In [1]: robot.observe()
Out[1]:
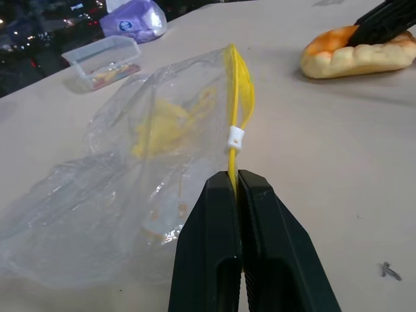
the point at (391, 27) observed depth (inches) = 8.6
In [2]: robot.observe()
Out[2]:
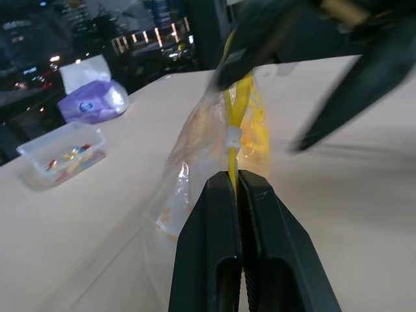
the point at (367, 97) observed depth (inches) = 3.9
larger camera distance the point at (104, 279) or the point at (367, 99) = point at (104, 279)
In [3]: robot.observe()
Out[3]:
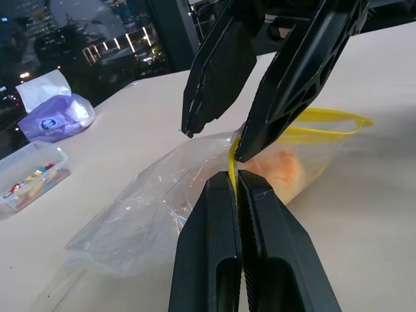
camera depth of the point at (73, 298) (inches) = 7.2
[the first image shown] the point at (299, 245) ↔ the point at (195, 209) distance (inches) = 1.2
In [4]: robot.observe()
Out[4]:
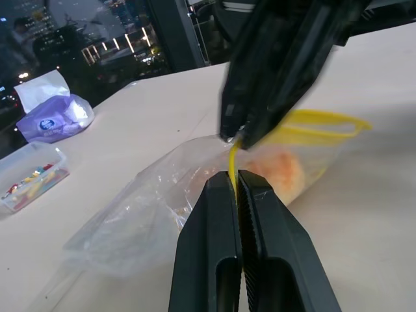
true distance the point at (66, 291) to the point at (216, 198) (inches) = 7.0
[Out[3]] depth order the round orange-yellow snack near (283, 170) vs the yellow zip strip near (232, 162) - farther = round orange-yellow snack
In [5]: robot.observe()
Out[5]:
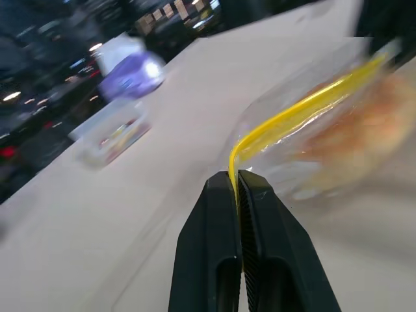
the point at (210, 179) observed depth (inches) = 3.5
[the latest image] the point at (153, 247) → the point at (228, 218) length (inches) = 5.6
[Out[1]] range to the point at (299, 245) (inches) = 2.4
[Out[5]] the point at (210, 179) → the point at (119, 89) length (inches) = 18.8
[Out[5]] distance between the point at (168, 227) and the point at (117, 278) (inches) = 2.0
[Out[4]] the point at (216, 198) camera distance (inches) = 3.0
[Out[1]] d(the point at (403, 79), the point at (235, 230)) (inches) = 10.1
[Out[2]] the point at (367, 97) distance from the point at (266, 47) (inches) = 1.8
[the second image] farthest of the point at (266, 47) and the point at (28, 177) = point at (28, 177)
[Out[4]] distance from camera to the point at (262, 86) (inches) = 3.7
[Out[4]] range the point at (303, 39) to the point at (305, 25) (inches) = 0.2
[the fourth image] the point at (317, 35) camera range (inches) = 3.5
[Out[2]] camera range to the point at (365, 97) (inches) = 3.9
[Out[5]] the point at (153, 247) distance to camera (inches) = 7.5
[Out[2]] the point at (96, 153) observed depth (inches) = 14.9
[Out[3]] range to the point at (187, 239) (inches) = 2.6
